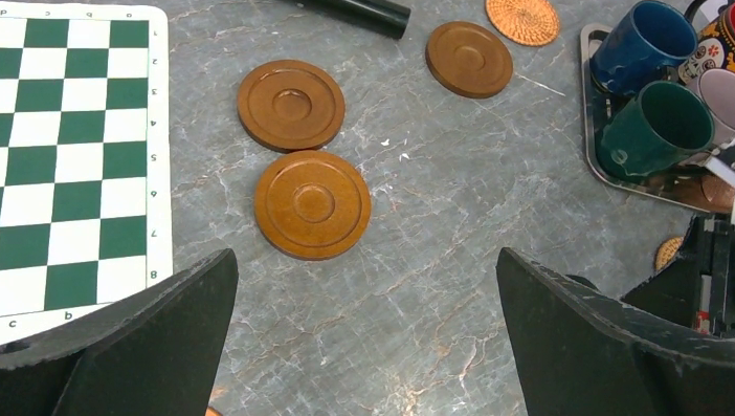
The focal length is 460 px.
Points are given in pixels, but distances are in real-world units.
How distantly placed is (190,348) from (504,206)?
41.6 centimetres

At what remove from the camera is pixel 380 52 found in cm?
52.8

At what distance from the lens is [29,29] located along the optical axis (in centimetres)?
44.4

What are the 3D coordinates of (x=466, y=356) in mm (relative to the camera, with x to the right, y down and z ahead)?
(89, 134, 409)

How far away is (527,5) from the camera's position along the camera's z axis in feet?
2.008

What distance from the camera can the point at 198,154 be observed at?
0.430 metres

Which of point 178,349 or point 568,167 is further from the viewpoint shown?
point 568,167

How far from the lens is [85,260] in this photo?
0.373 metres

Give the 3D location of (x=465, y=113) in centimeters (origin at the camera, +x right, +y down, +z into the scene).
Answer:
(11.2, -10.8, 51.8)

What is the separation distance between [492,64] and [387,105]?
0.151m

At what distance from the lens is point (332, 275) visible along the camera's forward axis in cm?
41.2

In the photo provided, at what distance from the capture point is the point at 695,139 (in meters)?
0.484

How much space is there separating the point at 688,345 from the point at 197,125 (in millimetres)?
441

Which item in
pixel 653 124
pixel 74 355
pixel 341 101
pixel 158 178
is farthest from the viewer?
pixel 653 124

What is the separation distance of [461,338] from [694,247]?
0.211 meters

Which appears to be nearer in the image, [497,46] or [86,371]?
[86,371]

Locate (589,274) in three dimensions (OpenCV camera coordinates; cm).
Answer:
(23.2, 6.9, 46.9)

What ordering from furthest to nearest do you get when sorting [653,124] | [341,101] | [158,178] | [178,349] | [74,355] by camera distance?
[653,124] → [341,101] → [158,178] → [178,349] → [74,355]

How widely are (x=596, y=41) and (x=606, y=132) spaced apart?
0.594 feet

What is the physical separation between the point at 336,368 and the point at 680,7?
0.754m

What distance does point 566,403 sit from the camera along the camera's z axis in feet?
0.322

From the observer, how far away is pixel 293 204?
0.423 meters

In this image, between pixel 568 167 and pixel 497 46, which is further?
pixel 497 46
